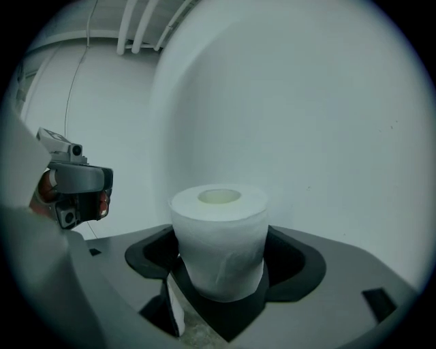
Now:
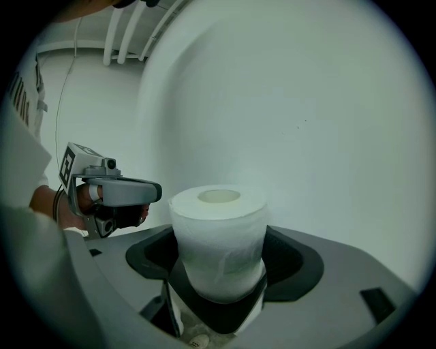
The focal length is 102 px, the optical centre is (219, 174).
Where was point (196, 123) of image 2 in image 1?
[245, 101]
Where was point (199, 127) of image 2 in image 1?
[251, 107]
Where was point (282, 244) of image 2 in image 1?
on the gripper
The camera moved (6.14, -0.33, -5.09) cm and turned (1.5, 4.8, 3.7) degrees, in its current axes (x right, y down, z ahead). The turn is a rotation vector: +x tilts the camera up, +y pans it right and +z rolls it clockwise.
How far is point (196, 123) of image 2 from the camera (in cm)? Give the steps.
Same point in image 1: (245, 101)
Lens distortion: too large to triangulate
Depth by eye ≈ 17.9 cm
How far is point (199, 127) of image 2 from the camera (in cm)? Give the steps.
Same point in image 1: (251, 107)
Lens distortion: too large to triangulate
Depth by eye ≈ 17.5 cm
